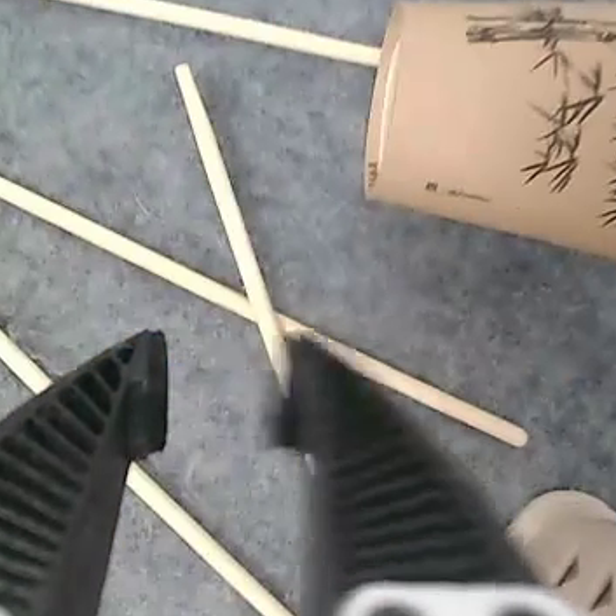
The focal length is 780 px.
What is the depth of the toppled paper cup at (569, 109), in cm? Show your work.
Physical span ≈ 6.1 cm
Edges: (569, 2), (569, 246)
Span in the image = 246 − 2 = 244 px
Depth = focal length × physical span / span in the image = 780 × 6.1 / 244 = 19.5 cm
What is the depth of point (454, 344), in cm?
23.8
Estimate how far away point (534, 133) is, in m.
0.187
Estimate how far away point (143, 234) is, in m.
0.234
